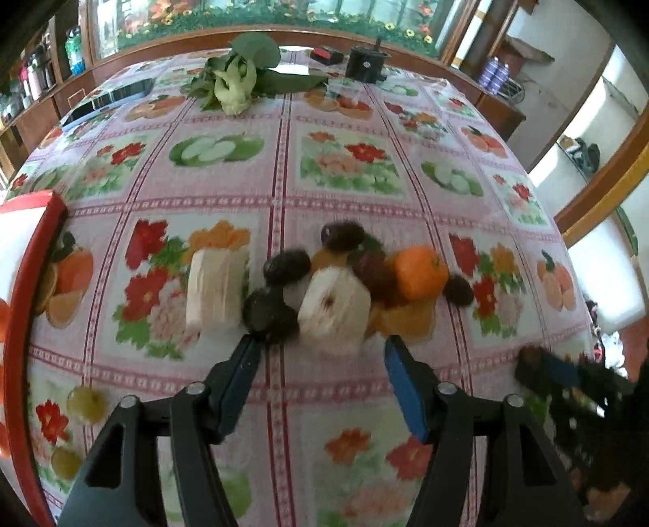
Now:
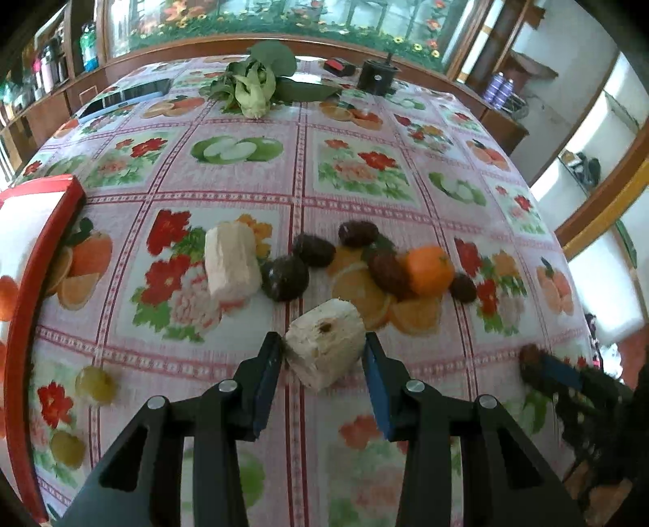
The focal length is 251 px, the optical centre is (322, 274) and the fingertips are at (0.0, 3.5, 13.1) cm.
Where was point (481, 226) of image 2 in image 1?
[478, 219]
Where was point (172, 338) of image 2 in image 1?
[154, 356]
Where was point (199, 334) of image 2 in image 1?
[180, 351]
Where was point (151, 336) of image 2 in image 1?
[134, 354]
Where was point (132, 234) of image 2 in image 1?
[111, 247]
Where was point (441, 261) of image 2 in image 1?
[434, 264]
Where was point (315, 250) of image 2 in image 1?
[296, 259]
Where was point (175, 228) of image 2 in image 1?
[153, 239]
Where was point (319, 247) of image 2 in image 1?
[297, 254]
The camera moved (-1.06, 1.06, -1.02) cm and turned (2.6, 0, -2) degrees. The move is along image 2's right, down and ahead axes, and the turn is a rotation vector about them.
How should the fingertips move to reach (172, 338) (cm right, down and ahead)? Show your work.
Same point in image 1: (154, 356)
Lens distortion: too large to triangulate
Estimated depth ≈ 11.5 cm
Right of the camera ≈ -8.1 cm
Down from the camera ≈ 3.5 cm
Offset = (right, down, depth) - fingertips = (-8.1, 3.5, 11.5) - (0.0, 3.5, 13.1) = (-8.1, 0.0, -1.6) cm
Between the fingers? no
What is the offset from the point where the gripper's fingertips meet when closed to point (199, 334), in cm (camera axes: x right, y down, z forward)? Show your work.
Same point in image 1: (180, 351)
Lens distortion: too large to triangulate
Estimated depth ≈ 12.0 cm
Right of the camera ≈ -6.5 cm
Down from the camera ≈ 3.2 cm
Offset = (right, down, depth) - fingertips = (-6.5, 3.2, 12.0) - (0.0, 3.5, 13.1) = (-6.5, -0.3, -1.1) cm
Between the fingers? no
